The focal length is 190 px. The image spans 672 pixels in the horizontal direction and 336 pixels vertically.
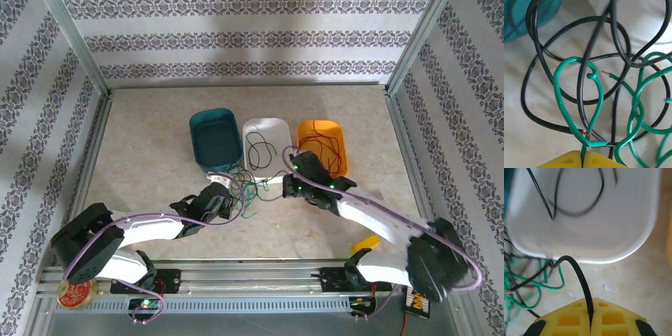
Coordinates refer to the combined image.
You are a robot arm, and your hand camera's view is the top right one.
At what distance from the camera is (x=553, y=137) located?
0.134 metres

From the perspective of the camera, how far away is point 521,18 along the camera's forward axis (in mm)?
133

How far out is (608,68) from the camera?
16.4 cm

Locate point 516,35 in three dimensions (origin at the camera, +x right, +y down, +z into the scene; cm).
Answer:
(-5.8, -3.9, 15.1)

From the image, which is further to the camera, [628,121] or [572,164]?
[628,121]

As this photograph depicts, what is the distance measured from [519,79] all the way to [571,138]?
0.203 feet

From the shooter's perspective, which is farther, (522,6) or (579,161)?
(522,6)

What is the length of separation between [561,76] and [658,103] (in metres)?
0.085

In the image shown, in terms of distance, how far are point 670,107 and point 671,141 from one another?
2.9cm

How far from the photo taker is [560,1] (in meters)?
0.155

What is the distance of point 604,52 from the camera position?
0.170 m

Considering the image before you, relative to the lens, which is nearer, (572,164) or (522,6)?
(572,164)

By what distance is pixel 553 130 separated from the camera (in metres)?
0.136

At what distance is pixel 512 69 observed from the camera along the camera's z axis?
149 mm

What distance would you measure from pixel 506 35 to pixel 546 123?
73 mm

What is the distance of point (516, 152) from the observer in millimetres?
126

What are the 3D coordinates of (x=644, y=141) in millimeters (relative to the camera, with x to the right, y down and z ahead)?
(43, 45, 144)
